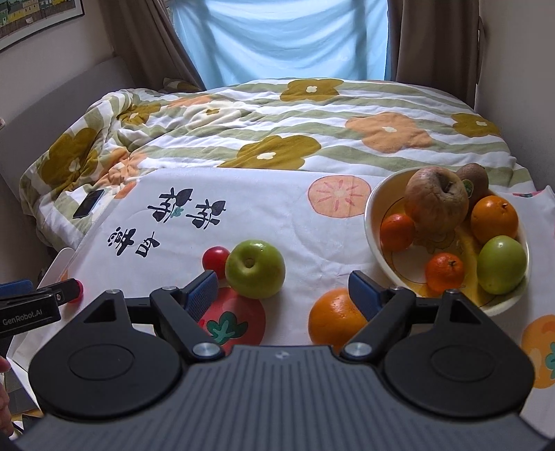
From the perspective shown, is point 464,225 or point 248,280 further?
point 464,225

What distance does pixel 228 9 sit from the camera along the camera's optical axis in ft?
3.784

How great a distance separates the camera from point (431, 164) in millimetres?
623

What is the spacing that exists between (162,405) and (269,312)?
19.0 cm

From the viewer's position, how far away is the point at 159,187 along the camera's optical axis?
0.380 metres

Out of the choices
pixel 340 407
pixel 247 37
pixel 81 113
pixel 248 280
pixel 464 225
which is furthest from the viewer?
pixel 247 37

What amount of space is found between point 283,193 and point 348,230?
101 millimetres

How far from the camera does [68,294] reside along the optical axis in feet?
0.718

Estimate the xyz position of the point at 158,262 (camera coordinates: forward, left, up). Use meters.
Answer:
(0.274, 0.143, -0.057)

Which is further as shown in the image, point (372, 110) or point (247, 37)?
point (247, 37)

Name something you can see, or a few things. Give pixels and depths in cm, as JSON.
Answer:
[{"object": "kiwi", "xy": [474, 178], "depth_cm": 22.9}, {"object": "loose green apple", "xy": [255, 269], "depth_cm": 20.4}, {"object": "small tomato", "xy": [216, 258], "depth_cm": 24.1}, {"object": "large brownish apple", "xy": [435, 203], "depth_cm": 20.6}, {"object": "printed cloth", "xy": [278, 215], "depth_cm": 30.4}, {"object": "loose orange", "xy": [333, 317], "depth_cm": 16.9}]

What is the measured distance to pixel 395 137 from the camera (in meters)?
0.719

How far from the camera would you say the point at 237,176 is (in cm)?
37.1

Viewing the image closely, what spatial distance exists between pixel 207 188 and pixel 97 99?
4.334 ft

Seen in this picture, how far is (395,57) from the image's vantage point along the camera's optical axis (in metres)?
1.120

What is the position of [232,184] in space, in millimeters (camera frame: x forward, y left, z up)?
(358, 67, 40)

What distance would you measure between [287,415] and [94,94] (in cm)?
161.8

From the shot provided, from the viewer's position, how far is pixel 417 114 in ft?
2.677
